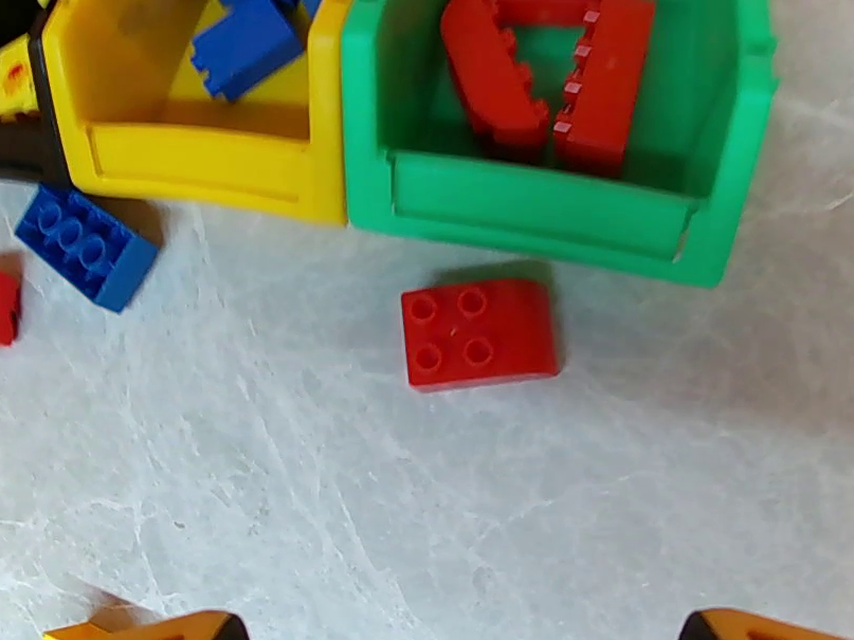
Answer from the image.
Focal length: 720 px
- If one arm comes in from the left edge of the photo and another from the right, which arm is farther from the blue brick at (84,248), left or right? Return JSON.
- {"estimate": "right"}
- Suppose the yellow bin at (186,161) gets flicked horizontally so it leaves the picture as soon as possible. Does it go left or right? Return JSON.
- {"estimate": "left"}
- Is pulling the blue brick at (84,248) to the right in the photo a way to move it away from the square red brick at (477,333)? Return JSON.
- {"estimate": "no"}
